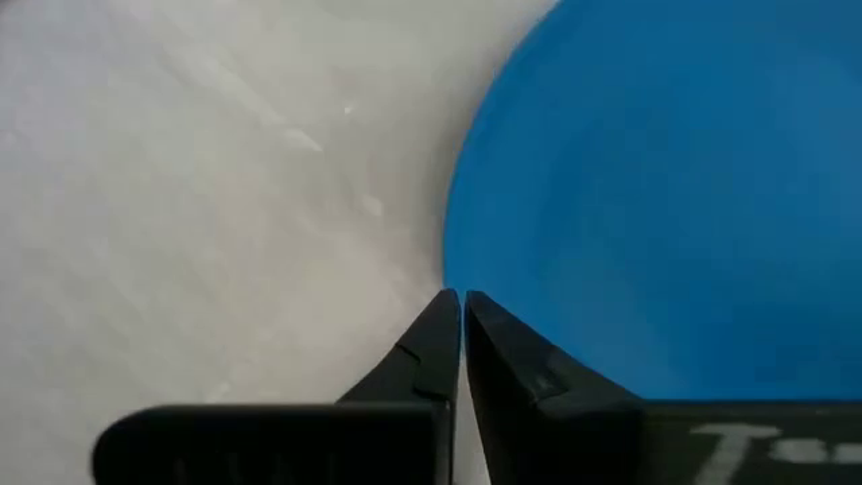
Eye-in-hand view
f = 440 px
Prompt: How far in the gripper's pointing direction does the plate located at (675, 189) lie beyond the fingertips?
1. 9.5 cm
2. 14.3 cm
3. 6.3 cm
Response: 1

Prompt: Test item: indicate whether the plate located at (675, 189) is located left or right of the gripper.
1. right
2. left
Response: 1

